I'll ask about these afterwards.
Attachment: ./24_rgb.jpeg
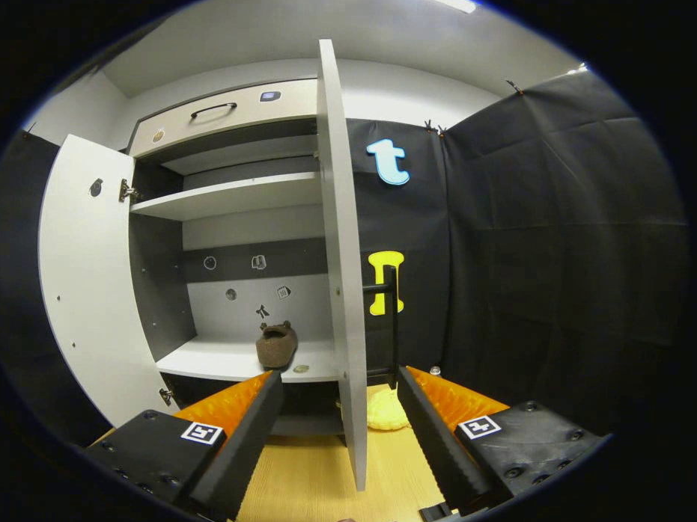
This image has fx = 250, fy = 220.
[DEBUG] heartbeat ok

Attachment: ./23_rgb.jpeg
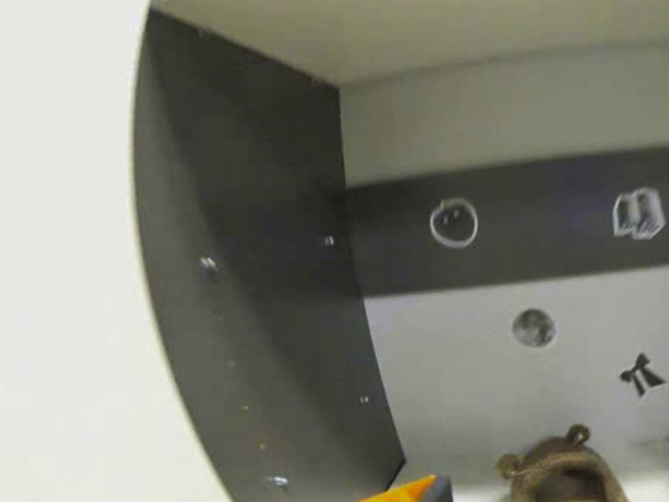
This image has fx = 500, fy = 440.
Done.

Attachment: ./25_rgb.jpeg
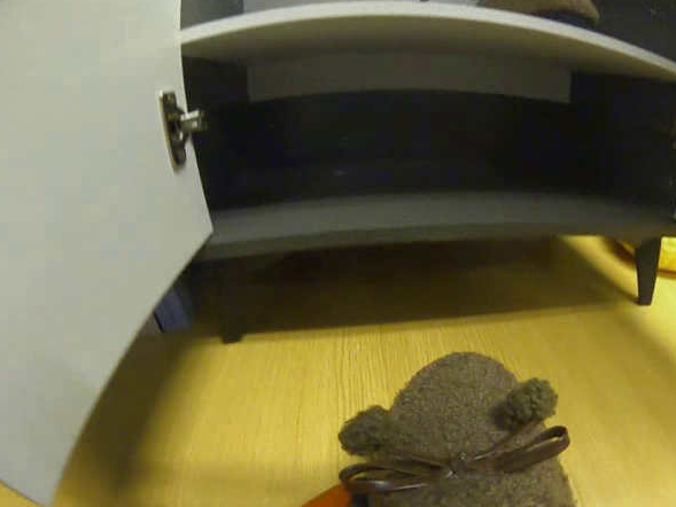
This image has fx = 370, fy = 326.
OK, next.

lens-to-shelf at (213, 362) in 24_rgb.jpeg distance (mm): 483
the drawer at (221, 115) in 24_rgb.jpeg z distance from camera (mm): 379
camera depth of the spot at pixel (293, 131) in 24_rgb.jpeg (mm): 469
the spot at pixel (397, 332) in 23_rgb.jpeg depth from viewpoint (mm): 443
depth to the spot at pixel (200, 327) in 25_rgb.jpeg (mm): 375
